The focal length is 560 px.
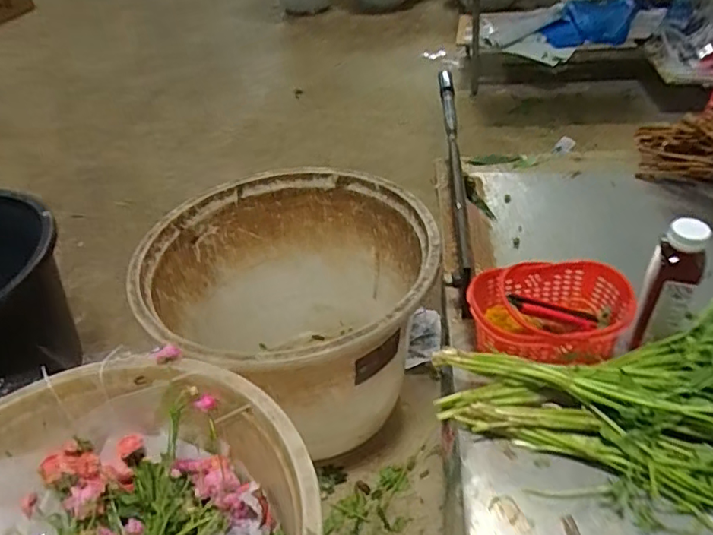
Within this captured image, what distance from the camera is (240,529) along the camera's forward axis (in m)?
1.047

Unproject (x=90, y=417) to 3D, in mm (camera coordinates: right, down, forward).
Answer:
(-537, 303, 1137)

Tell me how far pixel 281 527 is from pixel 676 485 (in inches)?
28.90

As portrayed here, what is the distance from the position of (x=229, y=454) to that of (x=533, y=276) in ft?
2.361

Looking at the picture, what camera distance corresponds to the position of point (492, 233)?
0.977 metres

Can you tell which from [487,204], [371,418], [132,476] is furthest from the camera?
[371,418]

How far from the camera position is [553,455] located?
64.5cm

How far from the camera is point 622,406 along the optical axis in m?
0.618

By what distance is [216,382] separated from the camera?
3.514 ft

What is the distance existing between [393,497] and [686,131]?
1063mm

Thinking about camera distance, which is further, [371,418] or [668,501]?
[371,418]

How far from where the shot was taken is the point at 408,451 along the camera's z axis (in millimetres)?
1516

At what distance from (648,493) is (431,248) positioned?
777mm

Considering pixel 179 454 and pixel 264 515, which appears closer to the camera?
pixel 264 515

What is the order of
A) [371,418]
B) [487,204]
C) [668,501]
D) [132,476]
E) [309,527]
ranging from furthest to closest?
[371,418] > [132,476] > [487,204] > [309,527] > [668,501]

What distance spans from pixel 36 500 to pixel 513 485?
96.6cm

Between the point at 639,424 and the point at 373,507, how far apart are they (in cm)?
95.7

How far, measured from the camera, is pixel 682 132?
1057mm

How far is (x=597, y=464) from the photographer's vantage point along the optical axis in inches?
24.52

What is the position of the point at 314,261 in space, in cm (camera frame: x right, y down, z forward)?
(-13.6, -1.8, 182.1)

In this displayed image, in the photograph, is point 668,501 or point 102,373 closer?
point 668,501

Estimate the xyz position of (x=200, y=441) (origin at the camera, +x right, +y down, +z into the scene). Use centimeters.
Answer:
(-31.9, 35.5, 114.9)

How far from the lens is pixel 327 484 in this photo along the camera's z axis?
58.52 inches
